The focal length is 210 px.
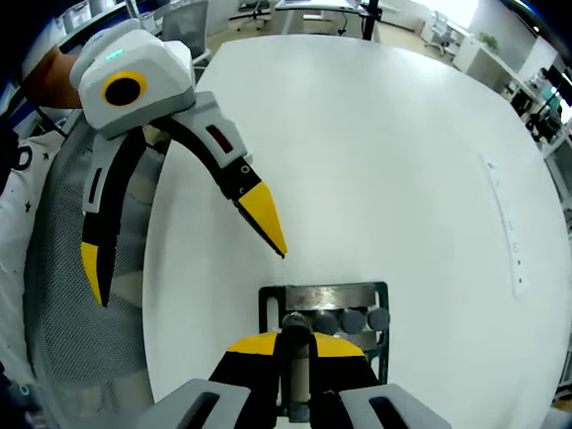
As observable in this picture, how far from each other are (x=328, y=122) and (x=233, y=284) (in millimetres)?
260

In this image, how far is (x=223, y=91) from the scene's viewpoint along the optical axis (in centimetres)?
34.0

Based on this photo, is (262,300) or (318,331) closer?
(318,331)

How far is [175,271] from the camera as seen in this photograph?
0.723 ft

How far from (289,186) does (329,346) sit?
0.197m

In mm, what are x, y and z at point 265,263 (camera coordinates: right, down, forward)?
(-22, 52, 221)

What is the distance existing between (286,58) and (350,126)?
25.6 centimetres

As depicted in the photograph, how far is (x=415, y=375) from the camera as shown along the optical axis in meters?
0.159

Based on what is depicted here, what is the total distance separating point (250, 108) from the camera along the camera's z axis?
0.313 m

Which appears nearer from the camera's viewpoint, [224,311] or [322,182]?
[224,311]

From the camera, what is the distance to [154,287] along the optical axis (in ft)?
0.700

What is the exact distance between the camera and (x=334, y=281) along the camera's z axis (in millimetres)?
210

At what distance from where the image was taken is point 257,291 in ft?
0.688

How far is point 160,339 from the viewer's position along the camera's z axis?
0.189 metres

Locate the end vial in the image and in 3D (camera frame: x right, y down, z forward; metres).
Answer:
(297, 362), at (0.011, 0.135, 0.158)

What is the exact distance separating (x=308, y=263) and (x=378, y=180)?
142 mm

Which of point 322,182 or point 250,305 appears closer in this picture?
point 250,305

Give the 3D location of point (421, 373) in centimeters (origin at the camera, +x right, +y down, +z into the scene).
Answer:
(16.5, 18.7, 15.9)

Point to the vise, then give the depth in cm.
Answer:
[325,297], 16.4 cm
